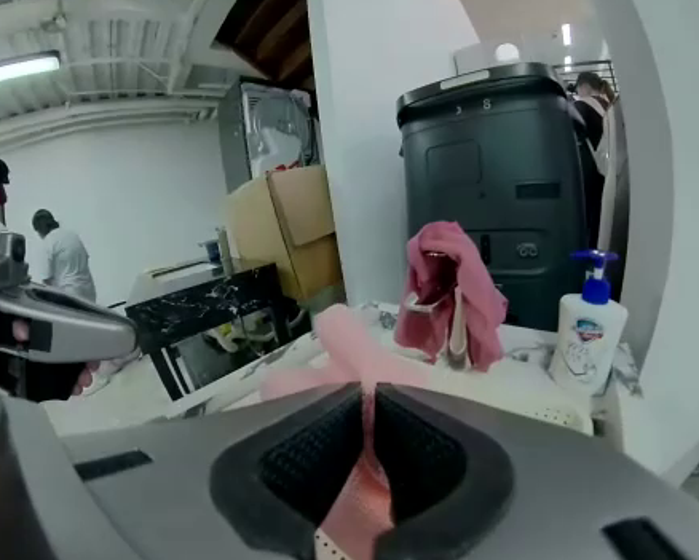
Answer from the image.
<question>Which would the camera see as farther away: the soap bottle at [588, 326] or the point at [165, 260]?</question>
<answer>The point at [165, 260].</answer>
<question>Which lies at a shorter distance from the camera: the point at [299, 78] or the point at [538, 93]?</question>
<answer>The point at [538, 93].</answer>
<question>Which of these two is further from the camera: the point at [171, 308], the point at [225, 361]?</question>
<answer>The point at [225, 361].</answer>
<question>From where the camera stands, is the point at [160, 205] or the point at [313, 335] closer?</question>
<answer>The point at [313, 335].</answer>
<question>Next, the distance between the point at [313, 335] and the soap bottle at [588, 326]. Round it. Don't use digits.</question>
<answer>Thirty-seven centimetres.</answer>
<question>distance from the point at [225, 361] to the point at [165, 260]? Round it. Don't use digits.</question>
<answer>Two hundred twenty centimetres.</answer>
